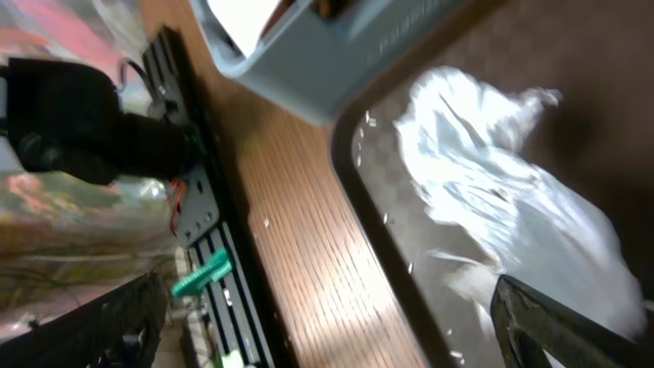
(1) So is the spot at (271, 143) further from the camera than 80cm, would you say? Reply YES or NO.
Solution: NO
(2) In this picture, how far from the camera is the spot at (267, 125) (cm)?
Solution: 32.9cm
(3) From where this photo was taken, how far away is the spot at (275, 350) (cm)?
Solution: 27.5cm
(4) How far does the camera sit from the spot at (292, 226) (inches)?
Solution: 11.6in
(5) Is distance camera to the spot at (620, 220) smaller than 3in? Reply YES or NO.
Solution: NO
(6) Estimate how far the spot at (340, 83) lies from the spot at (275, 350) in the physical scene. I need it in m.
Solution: 0.222m
